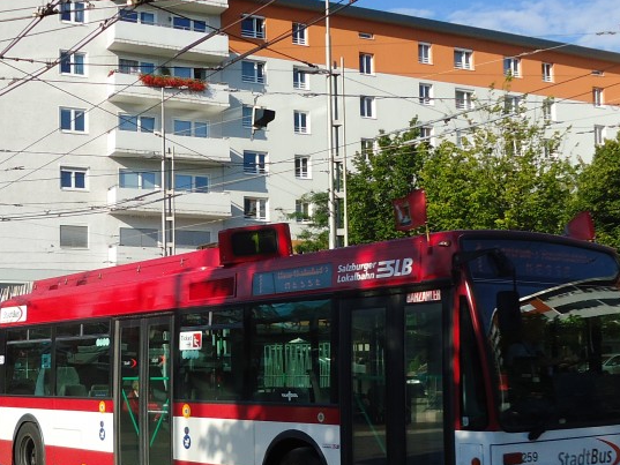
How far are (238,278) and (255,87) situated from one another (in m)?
41.6

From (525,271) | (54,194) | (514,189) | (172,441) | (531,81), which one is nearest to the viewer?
(525,271)

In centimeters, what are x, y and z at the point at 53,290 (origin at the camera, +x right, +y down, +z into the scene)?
(-397, 89, 1510)

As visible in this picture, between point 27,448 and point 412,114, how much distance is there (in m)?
42.5

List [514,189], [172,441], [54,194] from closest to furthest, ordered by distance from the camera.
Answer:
[172,441] < [514,189] < [54,194]

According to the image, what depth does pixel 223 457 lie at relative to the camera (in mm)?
10749

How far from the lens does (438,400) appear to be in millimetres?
8267

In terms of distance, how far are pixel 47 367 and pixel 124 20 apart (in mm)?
33086

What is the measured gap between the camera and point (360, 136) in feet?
176

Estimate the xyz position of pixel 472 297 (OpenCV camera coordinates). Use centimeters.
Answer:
(134, 54, 824)

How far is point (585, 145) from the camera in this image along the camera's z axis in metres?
63.2

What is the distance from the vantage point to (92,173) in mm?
46493

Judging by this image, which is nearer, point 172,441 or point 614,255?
point 614,255

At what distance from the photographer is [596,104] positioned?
6263 centimetres

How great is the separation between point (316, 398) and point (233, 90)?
42.3 m

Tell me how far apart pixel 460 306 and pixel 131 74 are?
135 feet

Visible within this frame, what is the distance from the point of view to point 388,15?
5462cm

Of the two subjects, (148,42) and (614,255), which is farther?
(148,42)

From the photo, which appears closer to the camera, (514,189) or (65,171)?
(514,189)

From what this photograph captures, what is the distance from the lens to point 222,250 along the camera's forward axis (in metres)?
11.6

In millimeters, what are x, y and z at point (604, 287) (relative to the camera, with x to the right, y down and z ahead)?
(2712, 519, 9259)

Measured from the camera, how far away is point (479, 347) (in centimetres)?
811

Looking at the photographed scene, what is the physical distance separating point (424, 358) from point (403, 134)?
35451 mm
